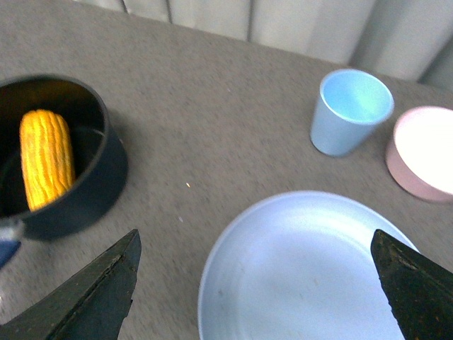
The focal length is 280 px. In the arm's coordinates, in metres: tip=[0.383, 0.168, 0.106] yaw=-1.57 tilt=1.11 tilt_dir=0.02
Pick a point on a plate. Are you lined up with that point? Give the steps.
Plate: pixel (290, 273)
Going straight down, the gripper lands at: (237, 311)
Gap right in the picture ≈ 0.053 m
Gap up in the picture ≈ 0.036 m
Picture right, in the arm's axes = (cos(yaw), sin(yaw)) = (cos(-1.57), sin(-1.57)) = (0.001, -1.000)
Picture up, in the arm's axes = (-sin(yaw), cos(yaw)) = (1.000, 0.001)
Move = gap right · picture right + gap up · picture up = 0.053 · (0.001, -1.000) + 0.036 · (1.000, 0.001) = (0.036, -0.053) m
New position = tip + move = (0.383, 0.168) + (0.036, -0.053) = (0.419, 0.115) m
Distance to move = √(0.036² + (-0.053)²) = 0.064 m
Lined up (within 0.02 m)? 0.064 ≥ 0.02, so no
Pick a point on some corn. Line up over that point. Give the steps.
Corn: pixel (46, 149)
Going straight down, the gripper lands at: (237, 311)
Gap right in the picture ≈ -0.209 m
Gap up in the picture ≈ 0.151 m
Picture right, in the arm's axes = (cos(yaw), sin(yaw)) = (cos(-1.57), sin(-1.57)) = (0.001, -1.000)
Picture up, in the arm's axes = (-sin(yaw), cos(yaw)) = (1.000, 0.001)
Move = gap right · picture right + gap up · picture up = -0.209 · (0.001, -1.000) + 0.151 · (1.000, 0.001) = (0.151, 0.209) m
New position = tip + move = (0.383, 0.168) + (0.151, 0.209) = (0.534, 0.377) m
Distance to move = √(0.151² + 0.209²) = 0.258 m
Lined up already (within 0.02 m)? 0.258 ≥ 0.02, so no
